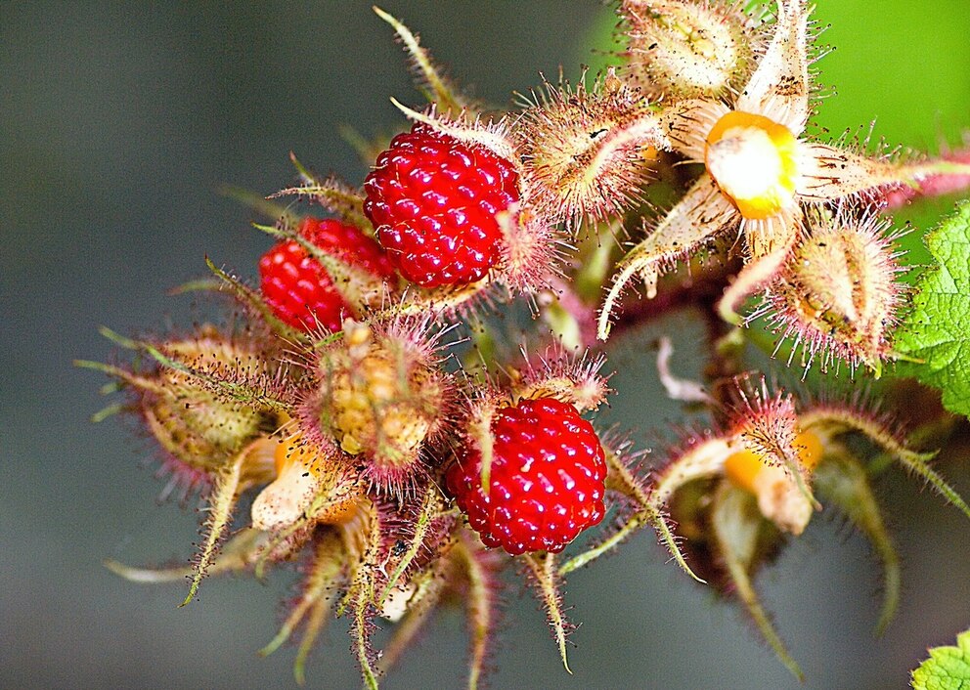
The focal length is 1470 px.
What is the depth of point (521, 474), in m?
0.109
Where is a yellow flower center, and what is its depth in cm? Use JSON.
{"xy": [753, 163], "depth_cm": 11.1}
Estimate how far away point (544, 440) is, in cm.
10.9
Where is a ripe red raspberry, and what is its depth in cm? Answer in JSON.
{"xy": [440, 206], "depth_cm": 10.8}
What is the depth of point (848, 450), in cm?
13.5
